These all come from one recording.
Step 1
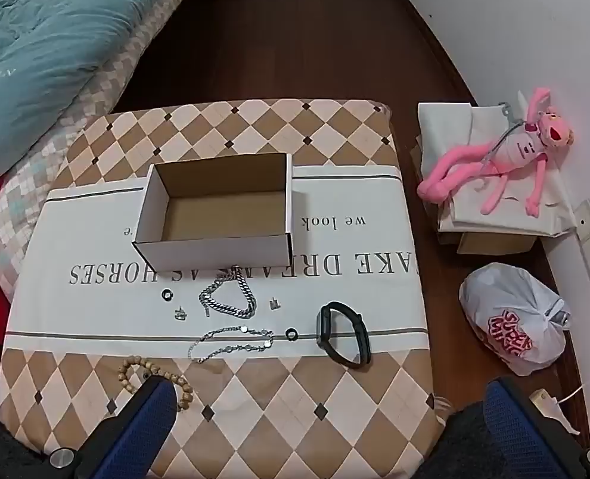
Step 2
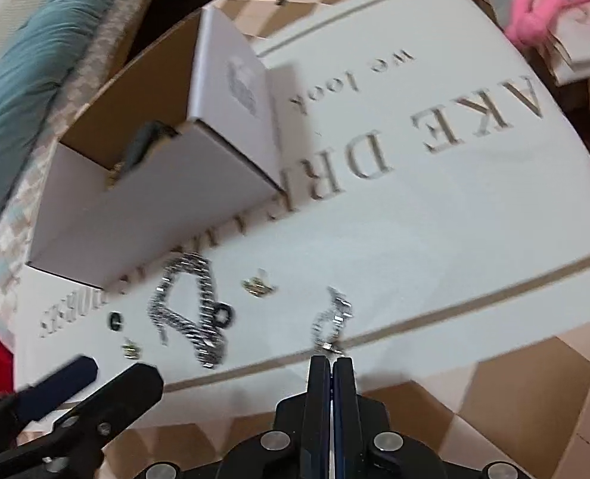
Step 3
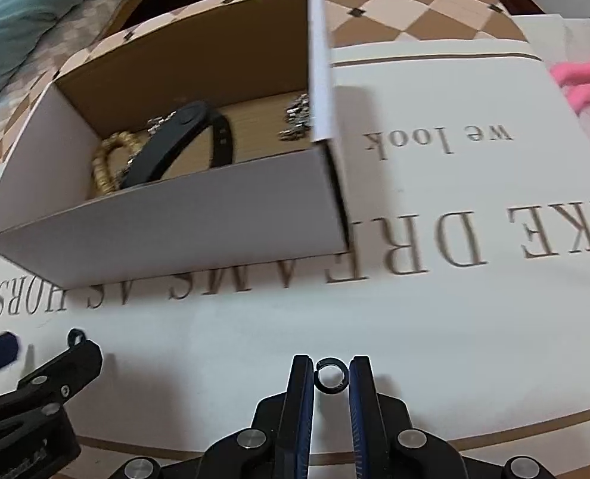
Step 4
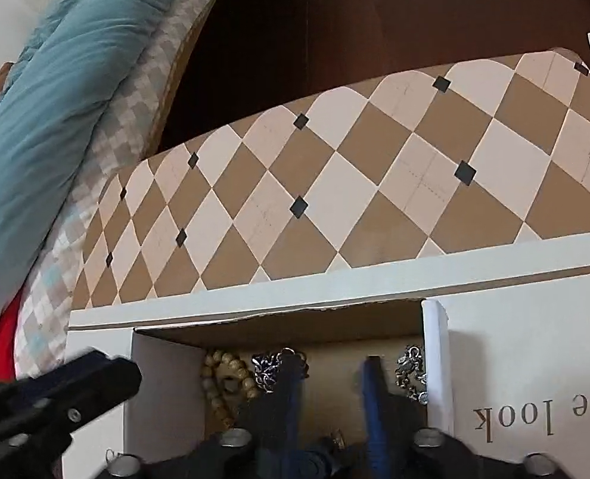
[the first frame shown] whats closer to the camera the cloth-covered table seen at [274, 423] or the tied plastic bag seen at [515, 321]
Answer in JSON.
{"result": "cloth-covered table"}
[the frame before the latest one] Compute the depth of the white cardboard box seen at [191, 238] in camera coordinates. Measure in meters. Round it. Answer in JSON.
{"result_m": 0.15}
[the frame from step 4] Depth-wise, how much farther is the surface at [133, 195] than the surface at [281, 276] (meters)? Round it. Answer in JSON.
{"result_m": 0.14}
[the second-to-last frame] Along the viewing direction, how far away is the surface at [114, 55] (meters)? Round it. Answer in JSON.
{"result_m": 0.18}
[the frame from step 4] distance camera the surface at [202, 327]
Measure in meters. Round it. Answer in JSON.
{"result_m": 0.19}
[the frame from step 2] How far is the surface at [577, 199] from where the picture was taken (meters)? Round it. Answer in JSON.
{"result_m": 0.12}
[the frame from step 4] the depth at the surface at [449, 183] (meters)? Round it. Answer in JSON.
{"result_m": 0.22}
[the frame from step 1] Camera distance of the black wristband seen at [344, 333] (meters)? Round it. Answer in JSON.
{"result_m": 0.39}
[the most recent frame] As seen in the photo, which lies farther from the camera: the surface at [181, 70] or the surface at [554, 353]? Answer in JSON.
{"result": "surface at [181, 70]"}
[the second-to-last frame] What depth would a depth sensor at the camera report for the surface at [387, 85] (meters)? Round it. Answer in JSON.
{"result_m": 0.21}
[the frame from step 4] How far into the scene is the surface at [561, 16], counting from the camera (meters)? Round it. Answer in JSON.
{"result_m": 0.69}
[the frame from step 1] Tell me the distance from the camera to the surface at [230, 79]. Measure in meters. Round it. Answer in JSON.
{"result_m": 1.38}
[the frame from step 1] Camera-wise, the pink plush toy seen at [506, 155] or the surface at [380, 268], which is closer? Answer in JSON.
{"result": "surface at [380, 268]"}
